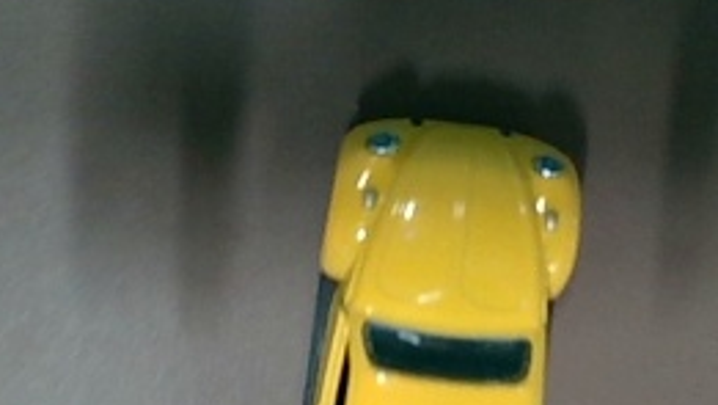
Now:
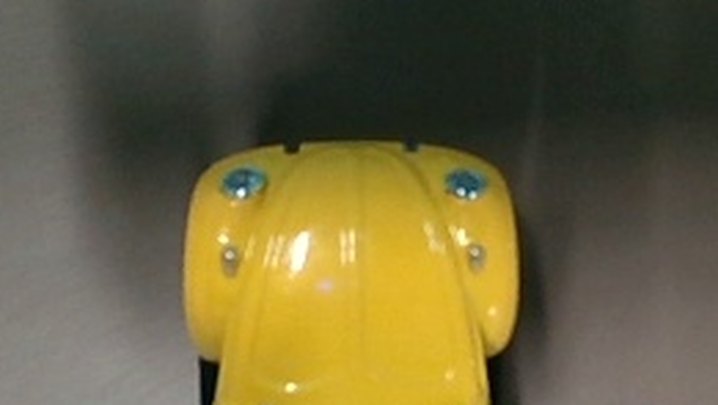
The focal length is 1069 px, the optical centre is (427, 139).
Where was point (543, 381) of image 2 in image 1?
hidden
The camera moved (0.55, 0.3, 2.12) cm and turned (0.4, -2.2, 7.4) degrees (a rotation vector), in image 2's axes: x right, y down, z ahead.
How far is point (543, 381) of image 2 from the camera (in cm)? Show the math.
In image 1: hidden, so can't triangulate
Estimated depth ≈ 18.3 cm
